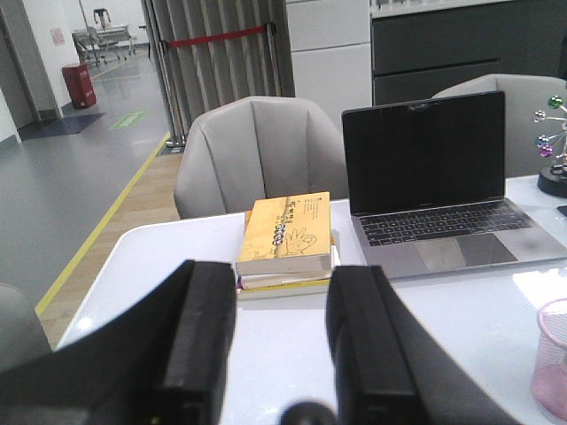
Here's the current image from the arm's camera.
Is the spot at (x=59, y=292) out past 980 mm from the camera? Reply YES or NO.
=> YES
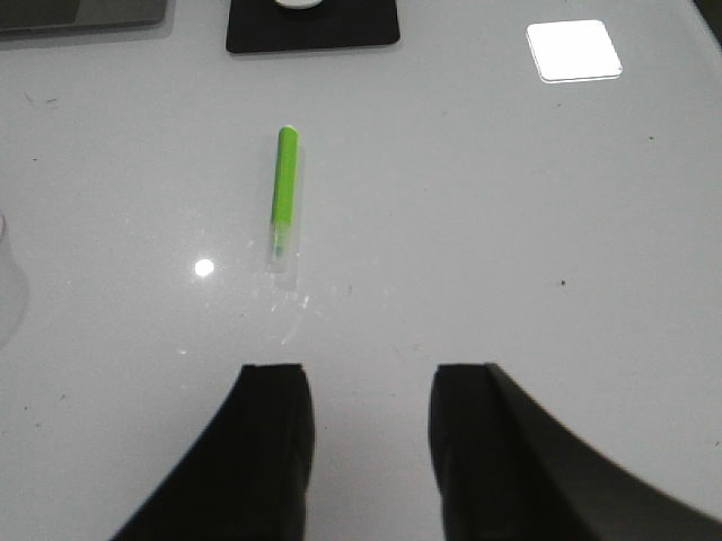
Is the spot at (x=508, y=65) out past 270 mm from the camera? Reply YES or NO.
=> YES
